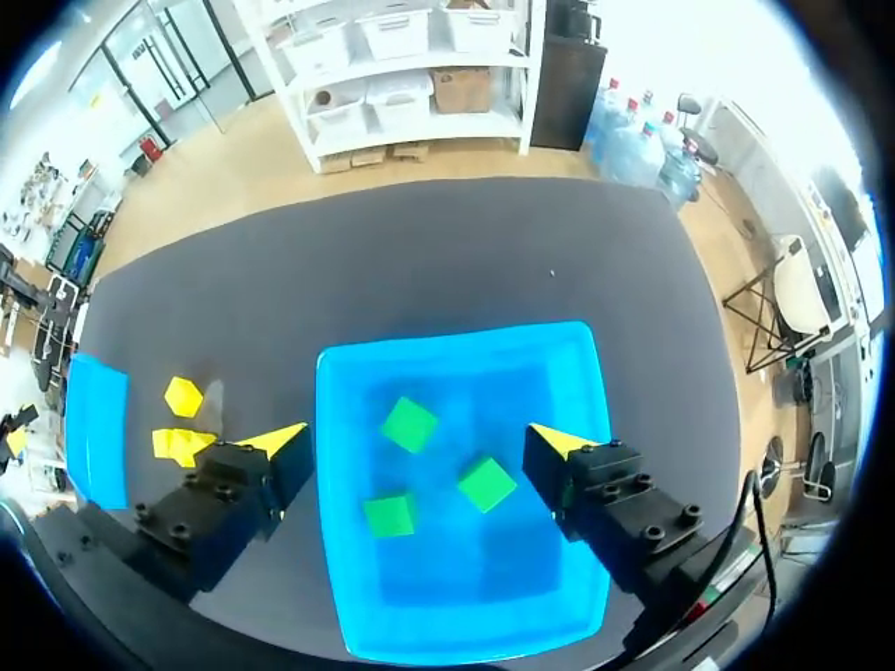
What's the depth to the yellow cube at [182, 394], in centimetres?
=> 22.1
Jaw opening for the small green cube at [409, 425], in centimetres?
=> 3.2
